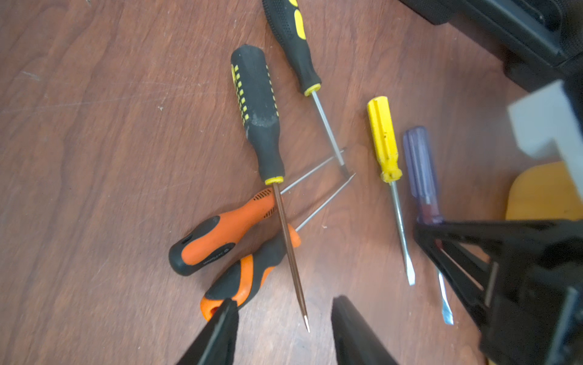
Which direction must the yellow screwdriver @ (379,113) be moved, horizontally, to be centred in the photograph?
Left
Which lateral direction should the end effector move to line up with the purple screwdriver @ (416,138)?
Right
